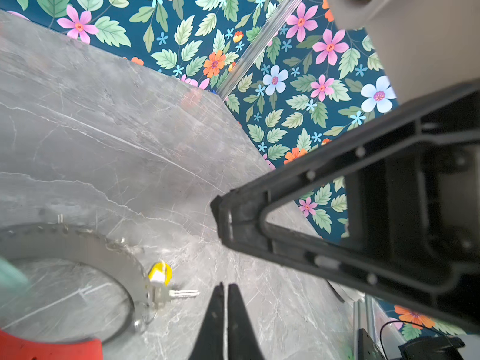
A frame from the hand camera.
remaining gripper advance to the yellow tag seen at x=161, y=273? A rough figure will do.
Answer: 9 cm
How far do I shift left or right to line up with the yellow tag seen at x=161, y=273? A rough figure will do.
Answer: left: 7 cm
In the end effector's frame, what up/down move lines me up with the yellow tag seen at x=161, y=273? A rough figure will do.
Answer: down: 9 cm
